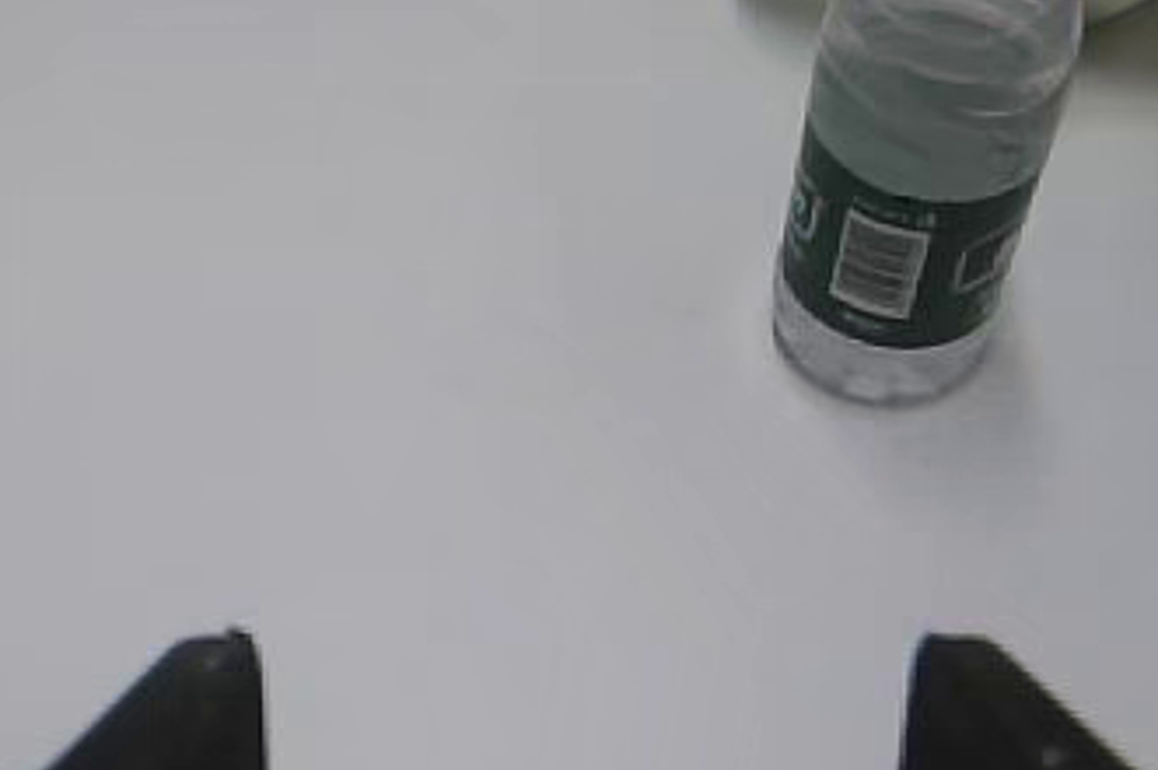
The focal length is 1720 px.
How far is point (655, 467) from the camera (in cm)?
44.0
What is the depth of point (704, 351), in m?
0.467
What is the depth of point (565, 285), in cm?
48.2
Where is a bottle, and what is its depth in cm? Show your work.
Position in the image: (953, 15)
Opposite edges: (824, 36), (1060, 98)
Size in the image = √((1060 - 824)² + (98 - 36)²) = 244 px
True size ≈ 5.5 cm
Depth = focal length · true size / size in the image = 1720 · 5.5 / 244 = 38.8 cm
